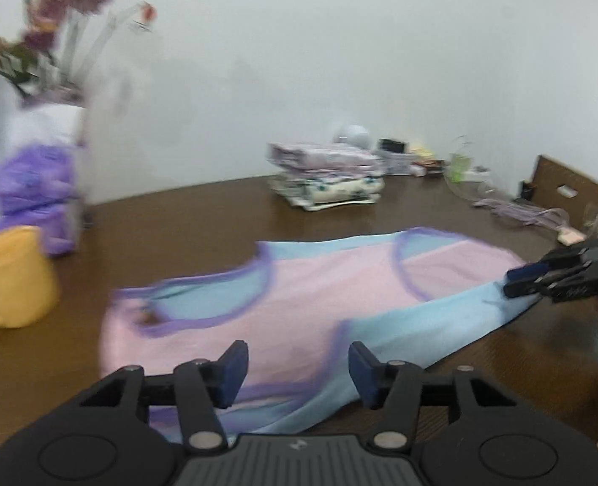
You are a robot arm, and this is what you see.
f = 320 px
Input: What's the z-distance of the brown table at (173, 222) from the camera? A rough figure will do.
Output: It's roughly 46 cm from the lens.
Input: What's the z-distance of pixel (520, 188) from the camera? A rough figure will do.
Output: It's roughly 86 cm from the lens.
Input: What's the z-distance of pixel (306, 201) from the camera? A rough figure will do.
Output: It's roughly 53 cm from the lens.
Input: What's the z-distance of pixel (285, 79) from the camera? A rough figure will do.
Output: It's roughly 67 cm from the lens.
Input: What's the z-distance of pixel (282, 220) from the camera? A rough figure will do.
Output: It's roughly 49 cm from the lens.
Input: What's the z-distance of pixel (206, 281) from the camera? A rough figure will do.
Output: It's roughly 32 cm from the lens.
